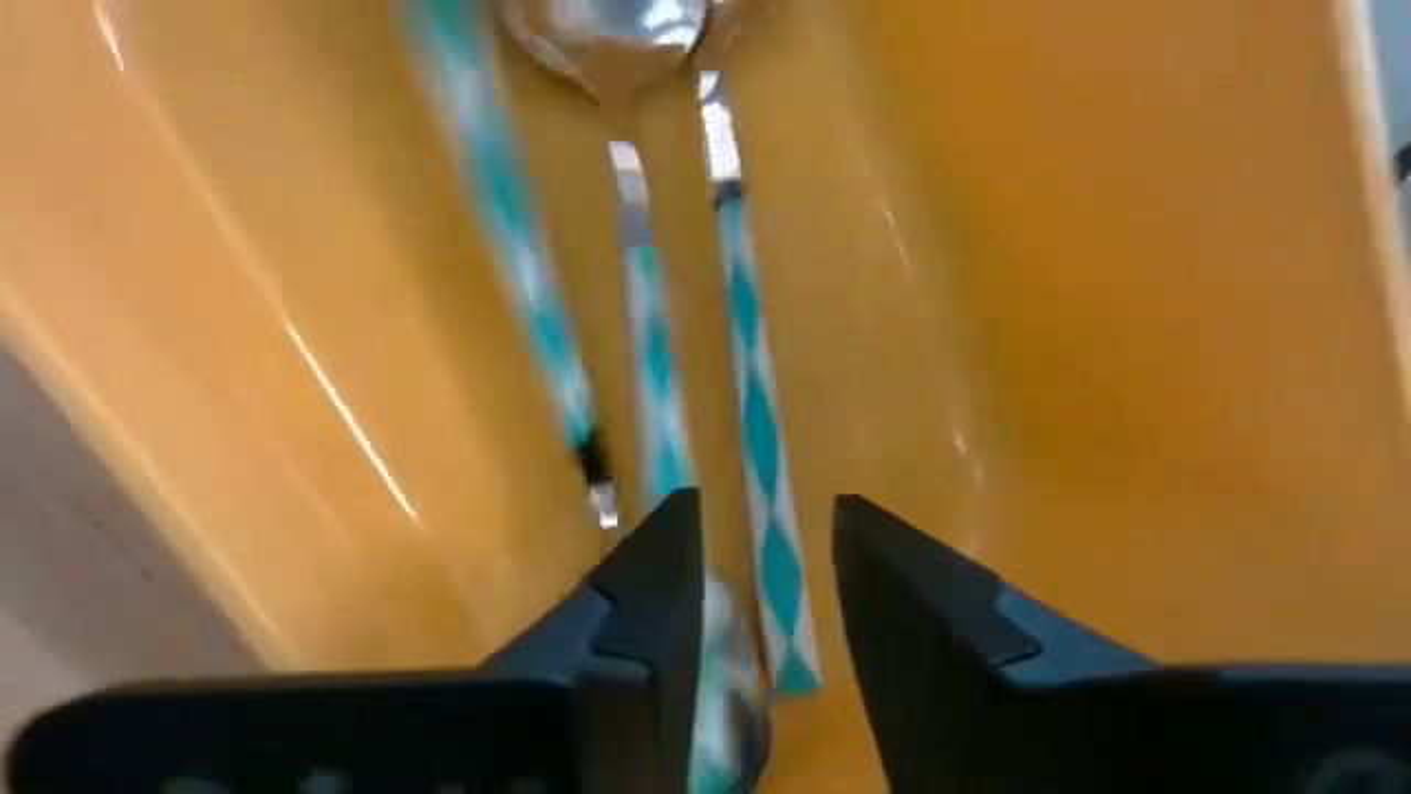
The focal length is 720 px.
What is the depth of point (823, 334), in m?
0.14
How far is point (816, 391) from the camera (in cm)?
14.3
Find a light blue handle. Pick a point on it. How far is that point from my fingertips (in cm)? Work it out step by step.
Where the fingertips would meet: at (787, 519), depth ≈ 10.9 cm
Light blue handle: at (785, 616), depth ≈ 14.3 cm
Forward = object depth − fingertip depth = 14.3 − 10.9 = 3.4 cm
Right of the fingertips ≈ 0.3 cm
Down from the fingertips ≈ 2.5 cm
Straight-line distance = √(forward² + right² + down²) = √(3.4² + 0.3² + 2.5²) = 4.2 cm
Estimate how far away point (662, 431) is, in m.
0.13
